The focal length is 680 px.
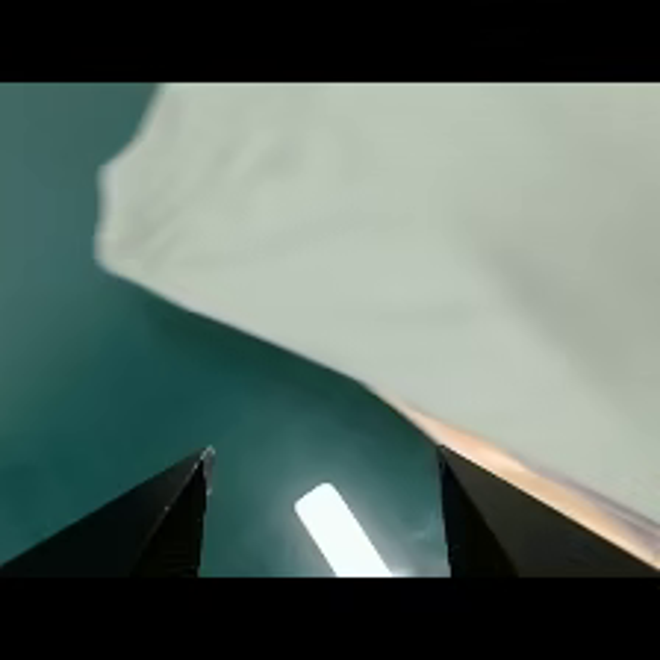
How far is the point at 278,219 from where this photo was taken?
0.38m

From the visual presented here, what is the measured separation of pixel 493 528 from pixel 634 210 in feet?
0.88

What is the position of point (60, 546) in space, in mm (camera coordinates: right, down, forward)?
(-38, 30, 112)

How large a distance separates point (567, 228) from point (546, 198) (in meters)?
0.02

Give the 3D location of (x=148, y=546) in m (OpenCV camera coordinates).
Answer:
(-0.025, 0.033, 0.124)

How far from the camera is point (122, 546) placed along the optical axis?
0.374ft

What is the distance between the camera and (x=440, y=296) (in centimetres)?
35.1

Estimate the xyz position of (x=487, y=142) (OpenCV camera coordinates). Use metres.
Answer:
(0.108, -0.121, 0.364)

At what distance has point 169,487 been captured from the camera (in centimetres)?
14.0

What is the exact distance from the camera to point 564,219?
348 millimetres

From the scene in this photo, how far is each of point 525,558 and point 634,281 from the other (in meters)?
0.26

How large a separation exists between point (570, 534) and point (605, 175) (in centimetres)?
28.2

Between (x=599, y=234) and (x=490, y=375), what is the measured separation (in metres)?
0.09

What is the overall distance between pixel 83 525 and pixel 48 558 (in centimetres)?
1.3

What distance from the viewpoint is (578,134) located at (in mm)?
351

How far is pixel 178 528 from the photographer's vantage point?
0.14 m

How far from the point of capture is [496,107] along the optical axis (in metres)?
0.37

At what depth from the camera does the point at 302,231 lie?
0.38 metres
